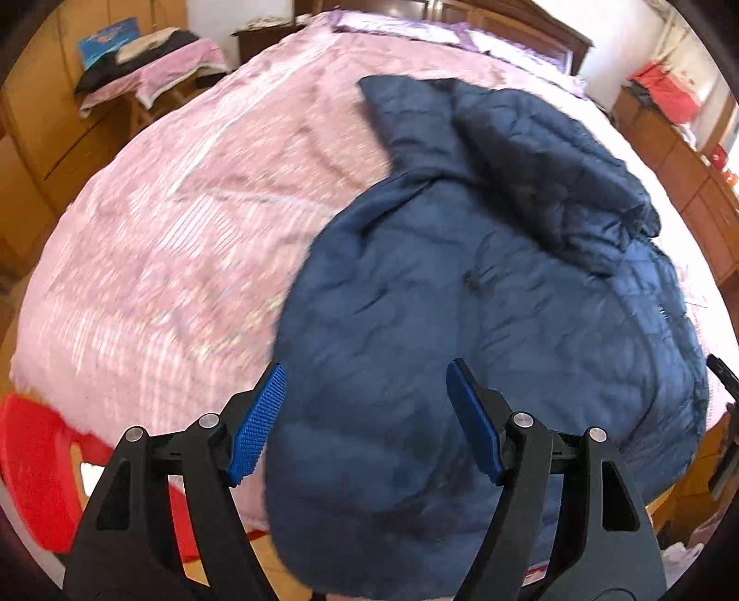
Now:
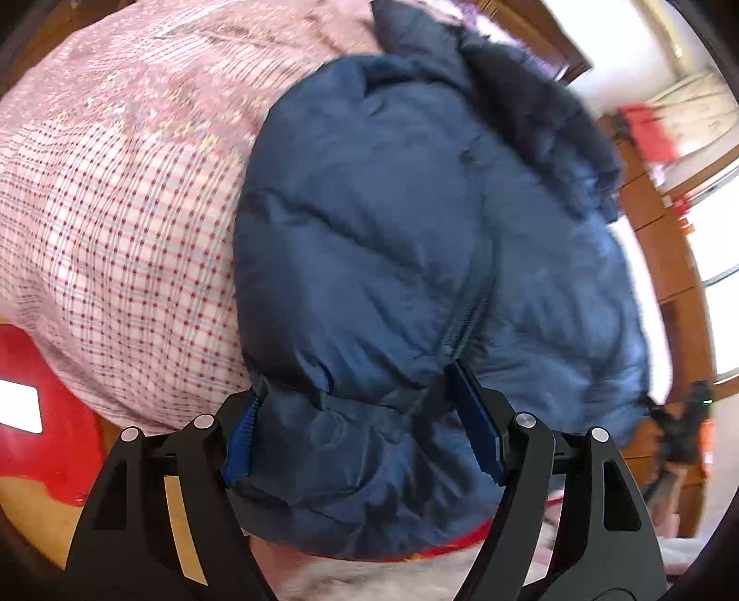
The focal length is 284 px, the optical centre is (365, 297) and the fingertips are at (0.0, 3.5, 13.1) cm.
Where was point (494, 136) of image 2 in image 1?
[506, 226]
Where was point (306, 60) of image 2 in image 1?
[307, 210]
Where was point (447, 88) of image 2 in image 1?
[447, 185]
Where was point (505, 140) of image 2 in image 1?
[517, 226]
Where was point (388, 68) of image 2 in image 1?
[376, 208]
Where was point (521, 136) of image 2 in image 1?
[531, 218]
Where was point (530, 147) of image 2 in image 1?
[542, 228]
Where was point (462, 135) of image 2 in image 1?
[465, 248]
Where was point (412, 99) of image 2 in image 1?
[408, 227]
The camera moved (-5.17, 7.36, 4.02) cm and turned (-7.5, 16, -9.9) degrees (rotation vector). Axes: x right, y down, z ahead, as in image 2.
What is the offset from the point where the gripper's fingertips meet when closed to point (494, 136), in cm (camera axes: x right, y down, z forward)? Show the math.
Match in image 1: (506, 226)
Lens distortion: too large to triangulate
Depth ≈ 21.2 cm
Right of the camera ≈ 12.0 cm
Down from the camera ≈ -14.9 cm
From the fingertips = (right, down, depth) − fingertips = (12.0, -14.9, 21.2) − (0.0, 3.5, 13.1) = (12.0, -18.4, 8.1) cm
If I closed now, would that point be between the fingertips? no
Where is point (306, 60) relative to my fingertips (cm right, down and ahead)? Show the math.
Match in image 1: (307, 210)
Lens distortion: too large to triangulate
Depth ≈ 16.5 cm
Right of the camera ≈ -4.7 cm
Down from the camera ≈ -19.0 cm
From the fingertips = (right, down, depth) − fingertips = (-4.7, -19.0, 16.5) − (0.0, 3.5, 13.1) = (-4.7, -22.5, 3.4) cm
If I closed now, would that point be between the fingertips? no
